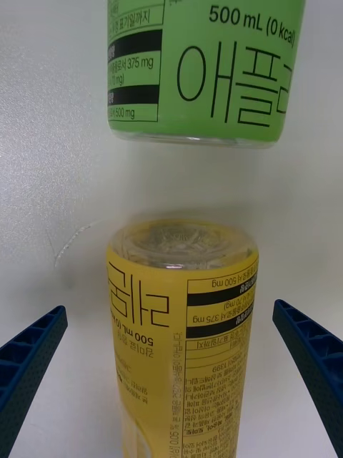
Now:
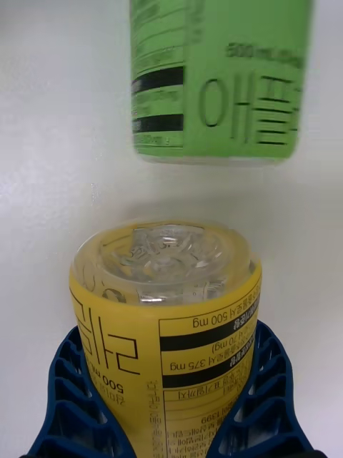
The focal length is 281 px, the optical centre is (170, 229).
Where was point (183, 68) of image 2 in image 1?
[161, 32]
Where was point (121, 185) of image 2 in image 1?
[96, 165]
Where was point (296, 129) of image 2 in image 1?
[283, 111]
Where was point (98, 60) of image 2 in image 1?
[73, 24]
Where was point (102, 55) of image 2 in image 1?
[78, 19]
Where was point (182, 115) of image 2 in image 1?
[159, 86]
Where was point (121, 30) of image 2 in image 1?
out of view
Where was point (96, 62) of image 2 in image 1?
[71, 27]
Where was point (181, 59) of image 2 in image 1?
[159, 21]
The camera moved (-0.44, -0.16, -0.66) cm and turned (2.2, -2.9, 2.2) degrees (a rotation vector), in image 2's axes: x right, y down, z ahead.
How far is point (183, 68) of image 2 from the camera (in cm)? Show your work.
Match in image 1: (161, 32)
Lens distortion: small
With the camera's turn undone = (161, 32) rotated by (-2.2, 2.9, -2.2) degrees = (168, 48)
Parallax in y = 48 − 68 = -20 px
Pixels from centre = 48 − 229 = -181 px
Depth = (focal length × move down − pixels from centre × move ahead) ÷ parallax = (281 × (-0.16) − (-181) × (-0.66)) ÷ (-20) = (-44.96 − 119.46) ÷ (-20) = -164.42 ÷ (-20) = 8.2 cm
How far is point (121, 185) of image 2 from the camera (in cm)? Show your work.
Match in image 1: (96, 165)
Lens distortion: small
With the camera's turn undone = (96, 165) rotated by (-2.2, 2.9, -2.2) degrees = (109, 180)
Parallax in x = 109 − 121 = -12 px
Pixels from centre = 109 − 170 = -61 px
Depth = (focal length × move right − pixels from centre × move ahead) ÷ parallax = (281 × (-0.44) − (-61) × (-0.66)) ÷ (-12) = (-123.64 − 40.26) ÷ (-12) = -163.9 ÷ (-12) = 13.7 cm
